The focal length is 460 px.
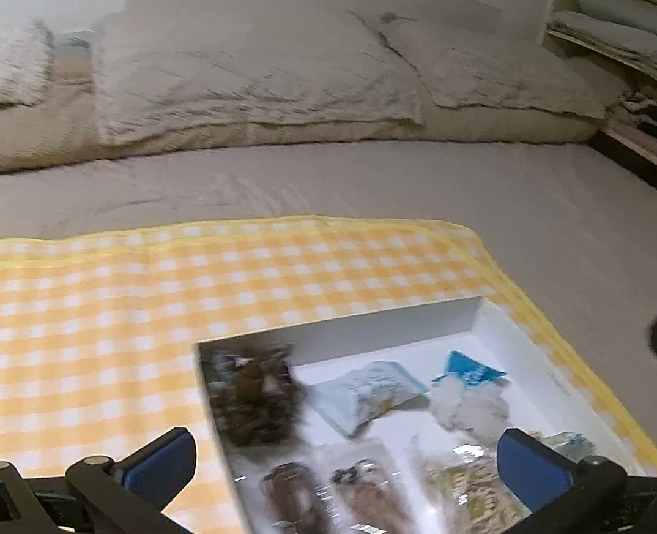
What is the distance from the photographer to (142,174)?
72.6 cm

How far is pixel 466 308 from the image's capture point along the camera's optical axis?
19.40 inches

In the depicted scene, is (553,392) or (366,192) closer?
(553,392)

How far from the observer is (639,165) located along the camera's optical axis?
1224 millimetres

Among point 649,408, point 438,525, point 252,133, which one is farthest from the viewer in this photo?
point 252,133

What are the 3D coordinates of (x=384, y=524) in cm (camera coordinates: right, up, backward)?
(3.9, -18.1, -28.6)

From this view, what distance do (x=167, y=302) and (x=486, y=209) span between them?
1.920 ft

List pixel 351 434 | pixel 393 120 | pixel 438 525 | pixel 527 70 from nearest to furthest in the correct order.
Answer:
pixel 438 525, pixel 351 434, pixel 393 120, pixel 527 70

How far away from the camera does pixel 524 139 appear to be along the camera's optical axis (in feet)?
3.90

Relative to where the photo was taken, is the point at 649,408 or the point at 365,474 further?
the point at 649,408

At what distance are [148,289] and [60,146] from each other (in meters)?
0.43

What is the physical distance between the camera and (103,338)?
420 mm

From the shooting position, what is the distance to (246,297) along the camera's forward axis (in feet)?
1.65

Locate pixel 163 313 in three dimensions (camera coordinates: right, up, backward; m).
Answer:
(-0.176, -0.046, -0.463)

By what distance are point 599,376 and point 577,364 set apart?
0.115ft

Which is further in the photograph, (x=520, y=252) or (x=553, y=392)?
(x=520, y=252)

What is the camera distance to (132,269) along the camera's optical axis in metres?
0.51

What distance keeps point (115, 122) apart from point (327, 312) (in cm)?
55.6

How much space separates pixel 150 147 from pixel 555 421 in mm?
780

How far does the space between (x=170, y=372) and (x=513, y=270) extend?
0.50 meters

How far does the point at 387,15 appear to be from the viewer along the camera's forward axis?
1226mm

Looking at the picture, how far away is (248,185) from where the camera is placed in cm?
73.3

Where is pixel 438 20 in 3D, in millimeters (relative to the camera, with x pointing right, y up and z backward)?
(342, 811, -1301)
